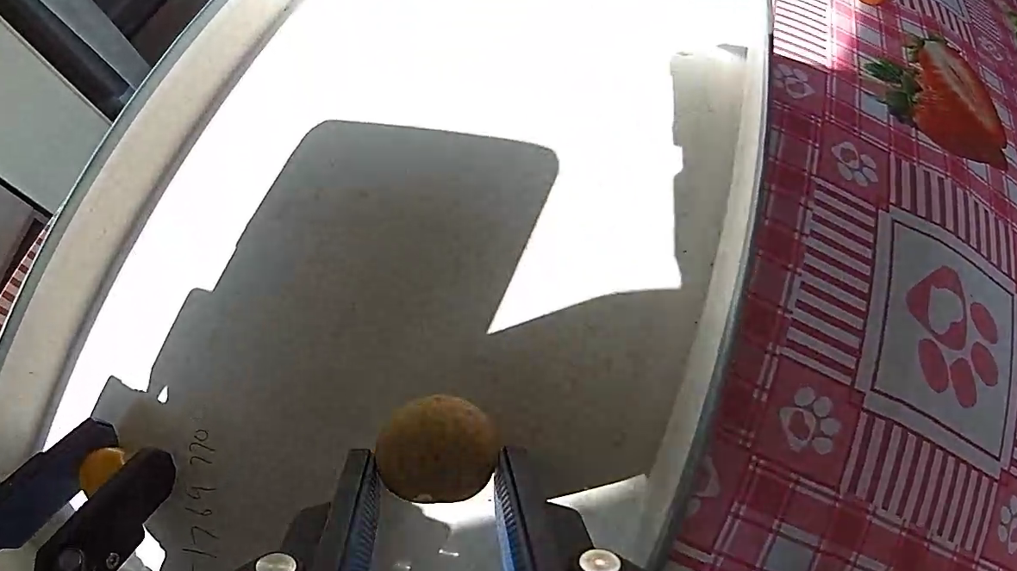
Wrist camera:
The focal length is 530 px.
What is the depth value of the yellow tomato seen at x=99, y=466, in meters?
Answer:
0.133 m
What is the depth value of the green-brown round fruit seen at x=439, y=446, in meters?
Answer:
0.112 m
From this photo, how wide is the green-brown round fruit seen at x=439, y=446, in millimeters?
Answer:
28 mm
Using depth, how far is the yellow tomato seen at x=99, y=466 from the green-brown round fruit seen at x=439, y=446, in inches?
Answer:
4.1 in
